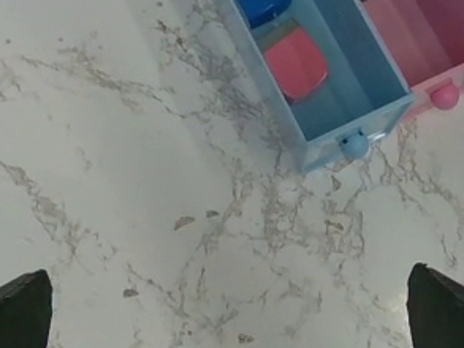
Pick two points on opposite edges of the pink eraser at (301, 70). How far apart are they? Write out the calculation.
Physical size: about 4.3 cm
Edge pixels: (279, 41), (315, 89)
Size in pixels = sqrt((315 - 279)^2 + (89 - 41)^2) = 60 px
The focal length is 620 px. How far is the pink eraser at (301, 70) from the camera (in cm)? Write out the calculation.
Distance = focal length * physical size / size in pixels = 620 * 4.3 / 60 = 44.4 cm
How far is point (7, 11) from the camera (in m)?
0.47
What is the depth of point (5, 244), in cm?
43.6
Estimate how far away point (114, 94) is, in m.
0.46
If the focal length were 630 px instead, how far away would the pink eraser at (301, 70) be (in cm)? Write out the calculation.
Distance = focal length * physical size / size in pixels = 630 * 4.3 / 60 = 45.1 cm
